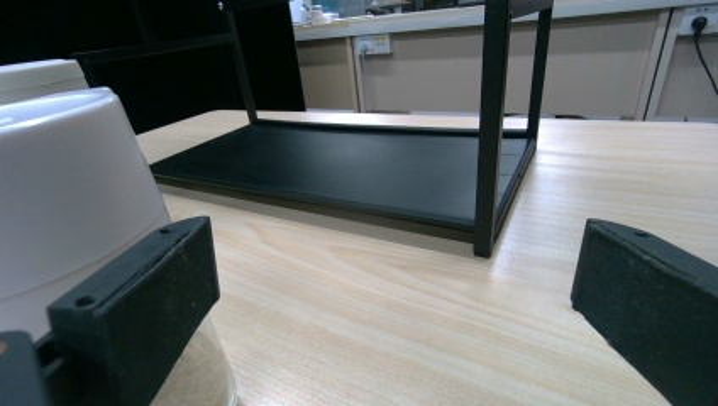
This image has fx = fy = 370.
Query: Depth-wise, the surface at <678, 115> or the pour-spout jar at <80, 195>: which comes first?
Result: The pour-spout jar at <80, 195>.
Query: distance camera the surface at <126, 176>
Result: 6.5 cm.
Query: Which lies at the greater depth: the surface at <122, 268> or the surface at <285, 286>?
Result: The surface at <285, 286>.
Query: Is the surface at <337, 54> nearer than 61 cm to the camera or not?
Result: Nope.
